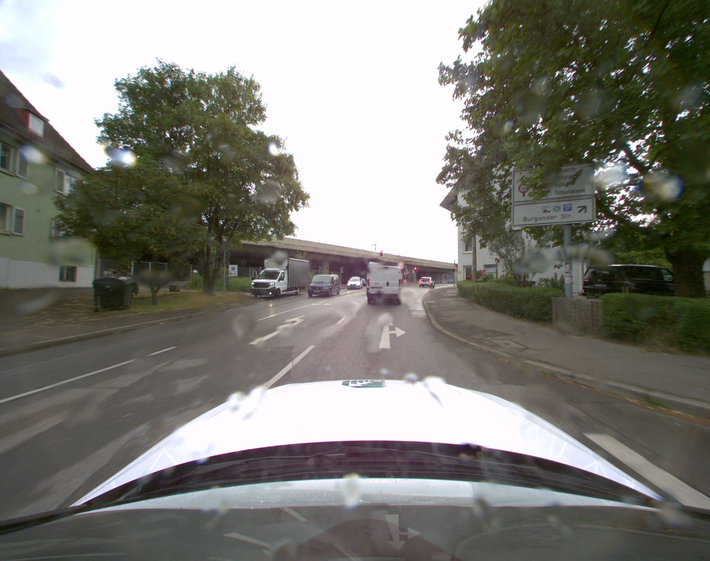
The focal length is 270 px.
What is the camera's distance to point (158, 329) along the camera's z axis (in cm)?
863

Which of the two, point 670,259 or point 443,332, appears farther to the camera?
point 670,259

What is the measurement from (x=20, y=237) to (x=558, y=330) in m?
23.5

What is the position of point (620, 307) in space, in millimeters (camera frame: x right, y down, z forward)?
(5608, 601, 5716)

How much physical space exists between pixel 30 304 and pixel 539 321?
18673 mm

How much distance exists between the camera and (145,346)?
21.1 ft

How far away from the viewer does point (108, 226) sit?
10.7 m

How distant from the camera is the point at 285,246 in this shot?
4248 cm

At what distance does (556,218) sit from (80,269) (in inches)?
993

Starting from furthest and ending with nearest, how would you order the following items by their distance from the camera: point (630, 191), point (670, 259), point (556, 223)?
point (670, 259) → point (556, 223) → point (630, 191)

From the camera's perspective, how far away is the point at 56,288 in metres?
15.3

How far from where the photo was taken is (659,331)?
552 cm

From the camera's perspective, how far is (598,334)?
6.29m

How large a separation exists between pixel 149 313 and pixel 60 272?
9612 millimetres

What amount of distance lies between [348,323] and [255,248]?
120ft

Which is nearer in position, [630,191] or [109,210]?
[630,191]

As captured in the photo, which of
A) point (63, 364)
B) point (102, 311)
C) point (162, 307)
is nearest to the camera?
point (63, 364)

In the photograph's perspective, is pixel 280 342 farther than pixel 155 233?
No

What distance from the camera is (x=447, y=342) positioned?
6671 mm

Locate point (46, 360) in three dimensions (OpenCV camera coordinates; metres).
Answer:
(-6.25, 1.60, 5.29)

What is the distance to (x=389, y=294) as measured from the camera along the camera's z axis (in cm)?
1504

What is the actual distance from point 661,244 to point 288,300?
18004 mm

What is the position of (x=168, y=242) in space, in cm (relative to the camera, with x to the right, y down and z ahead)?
(-775, -146, 1075)
